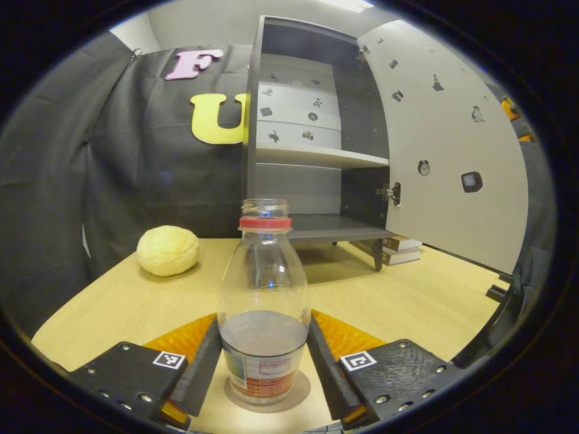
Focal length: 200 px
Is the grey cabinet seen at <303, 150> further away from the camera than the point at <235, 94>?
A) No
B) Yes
A) No

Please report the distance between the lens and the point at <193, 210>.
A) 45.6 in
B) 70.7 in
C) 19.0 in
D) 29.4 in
D) 29.4 in

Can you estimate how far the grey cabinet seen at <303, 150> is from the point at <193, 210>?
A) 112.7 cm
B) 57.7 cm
B) 57.7 cm

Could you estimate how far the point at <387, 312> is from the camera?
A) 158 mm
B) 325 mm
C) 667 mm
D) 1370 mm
B) 325 mm

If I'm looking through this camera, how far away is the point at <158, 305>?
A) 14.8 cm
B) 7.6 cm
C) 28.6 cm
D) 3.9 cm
C) 28.6 cm

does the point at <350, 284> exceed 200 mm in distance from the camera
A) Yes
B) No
A) Yes

